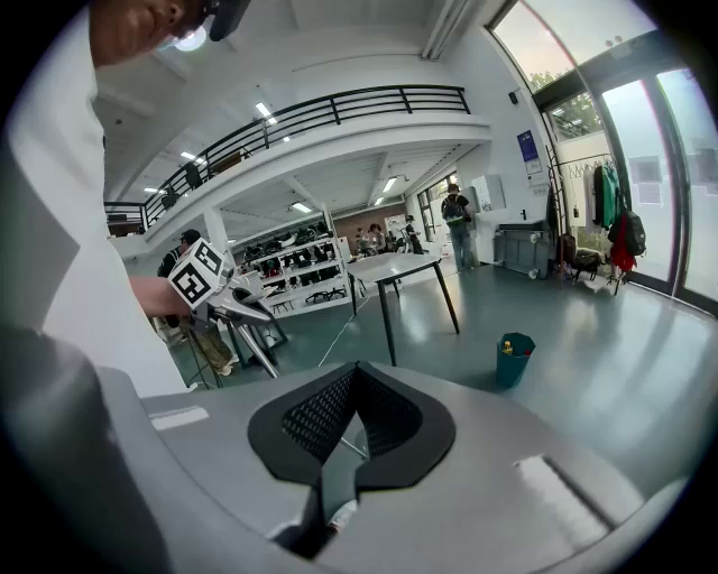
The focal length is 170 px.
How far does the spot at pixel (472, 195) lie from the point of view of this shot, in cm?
Approximately 283.4 cm.
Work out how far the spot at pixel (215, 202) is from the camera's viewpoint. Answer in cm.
Approximately 229.5 cm.
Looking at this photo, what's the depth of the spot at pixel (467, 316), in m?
Approximately 1.588 m.
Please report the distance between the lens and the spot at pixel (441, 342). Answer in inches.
Approximately 53.6 in.
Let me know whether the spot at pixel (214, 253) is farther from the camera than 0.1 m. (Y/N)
Y.
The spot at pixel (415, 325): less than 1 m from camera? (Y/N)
N.
